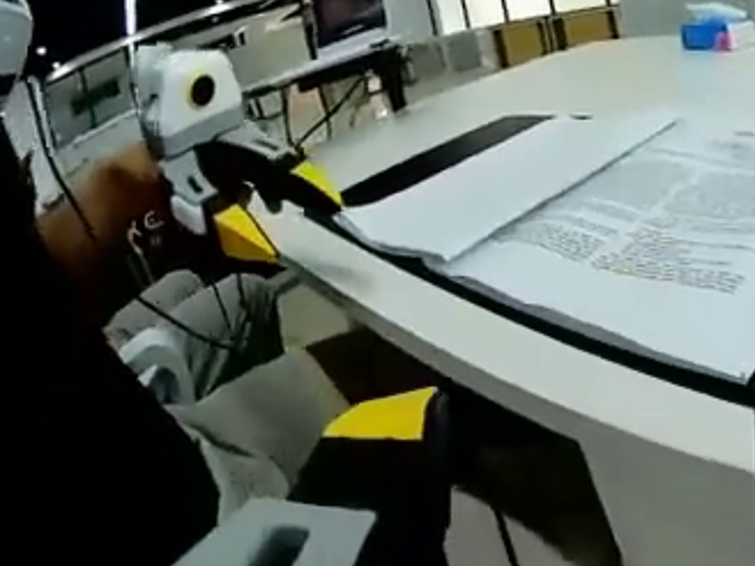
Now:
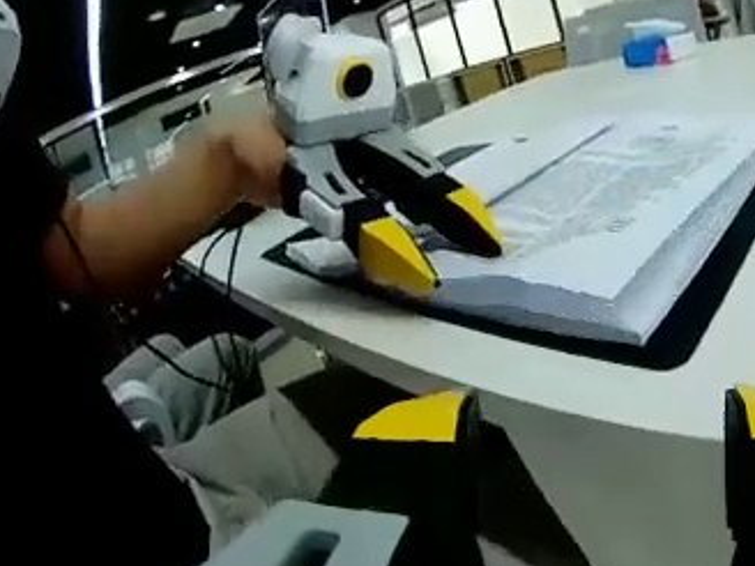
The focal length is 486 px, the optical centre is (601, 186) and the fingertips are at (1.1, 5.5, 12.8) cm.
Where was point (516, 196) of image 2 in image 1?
[590, 187]
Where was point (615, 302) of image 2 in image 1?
[711, 329]
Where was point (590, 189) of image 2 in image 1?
[668, 190]
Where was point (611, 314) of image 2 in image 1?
[702, 343]
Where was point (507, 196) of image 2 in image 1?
[580, 186]
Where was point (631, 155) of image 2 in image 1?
[708, 158]
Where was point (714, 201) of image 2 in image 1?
out of view
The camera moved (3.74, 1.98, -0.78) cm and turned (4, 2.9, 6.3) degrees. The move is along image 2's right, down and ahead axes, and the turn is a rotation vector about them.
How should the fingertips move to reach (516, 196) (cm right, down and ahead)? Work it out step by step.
In image 1: (590, 187)
Lens distortion: small
Without the rotation = (590, 187) rotated by (-4, -2.9, -6.3) degrees = (567, 224)
Parallax in x = 567 - 516 = 51 px
Pixels from centre = 567 - 601 = -34 px
Depth = (focal length * move right - pixels from centre * move ahead) / parallax = (486 * 3.74 - (-34) * (-0.78)) / 51 = (1817.64 - 26.52) / 51 = 1791.12 / 51 = 35.1 cm
Right of the camera = (x - centre x) * depth / focal length = (516 - 601) * 35.1 / 486 = -6.1 cm
Down from the camera = (y - centre y) * depth / focal length = (196 - 186) * 35.1 / 486 = 0.7 cm
Offset = (right, down, depth) - fingertips = (-6.1, 0.7, 35.1) - (1.1, 5.5, 12.8) = (-7.2, -4.8, 22.3) cm
If I closed now, would that point be between the fingertips? no
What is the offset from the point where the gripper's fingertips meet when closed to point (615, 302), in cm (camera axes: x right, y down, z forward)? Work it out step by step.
In image 1: (711, 329)
Lens distortion: too large to triangulate
Depth ≈ 17.8 cm
Right of the camera = (x - centre x) * depth / focal length = (615 - 601) * 17.8 / 486 = 0.5 cm
Down from the camera = (y - centre y) * depth / focal length = (302 - 186) * 17.8 / 486 = 4.2 cm
Offset = (right, down, depth) - fingertips = (0.5, 4.2, 17.8) - (1.1, 5.5, 12.8) = (-0.6, -1.3, 5.0) cm
If I closed now, would that point be between the fingertips? no
